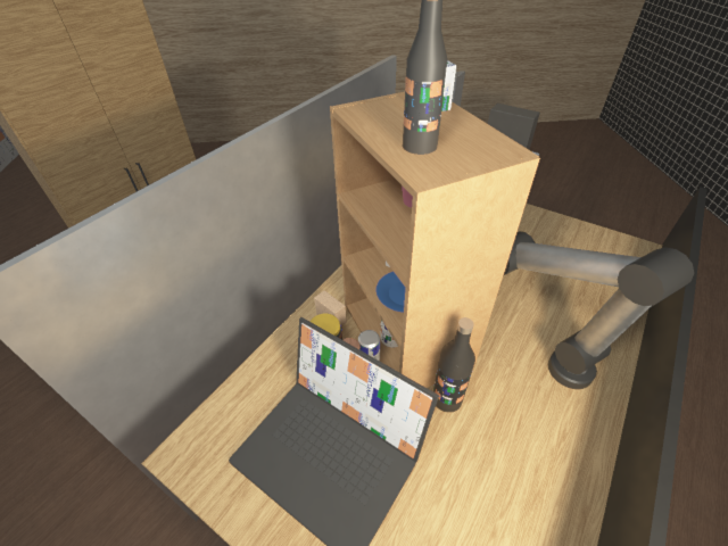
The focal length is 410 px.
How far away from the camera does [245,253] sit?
1.263 metres

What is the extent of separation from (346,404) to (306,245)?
732 millimetres

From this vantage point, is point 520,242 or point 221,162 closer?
point 520,242

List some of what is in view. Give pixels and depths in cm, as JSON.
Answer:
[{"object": "laptop", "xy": [338, 440], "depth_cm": 93.8}, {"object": "box", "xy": [330, 306], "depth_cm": 114.5}, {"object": "bottle", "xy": [455, 369], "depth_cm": 86.6}]

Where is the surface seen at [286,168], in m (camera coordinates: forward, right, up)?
(1.274, -0.244, 0.326)

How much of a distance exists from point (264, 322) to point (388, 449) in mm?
745

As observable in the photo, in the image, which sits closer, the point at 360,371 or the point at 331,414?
the point at 360,371

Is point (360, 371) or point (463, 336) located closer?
point (463, 336)

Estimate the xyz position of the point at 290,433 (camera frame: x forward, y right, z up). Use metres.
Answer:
(0.951, -0.172, -0.377)

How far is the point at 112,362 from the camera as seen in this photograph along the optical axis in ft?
3.293

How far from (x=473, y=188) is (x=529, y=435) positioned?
639 millimetres

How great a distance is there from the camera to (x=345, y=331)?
1.178 m

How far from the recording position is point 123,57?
174.7 centimetres

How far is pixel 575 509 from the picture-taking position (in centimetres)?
84.1

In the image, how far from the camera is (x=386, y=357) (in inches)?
43.18

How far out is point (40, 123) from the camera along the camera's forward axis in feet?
5.329

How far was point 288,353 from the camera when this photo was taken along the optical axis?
3.701 ft

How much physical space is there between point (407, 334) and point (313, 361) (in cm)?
26.0
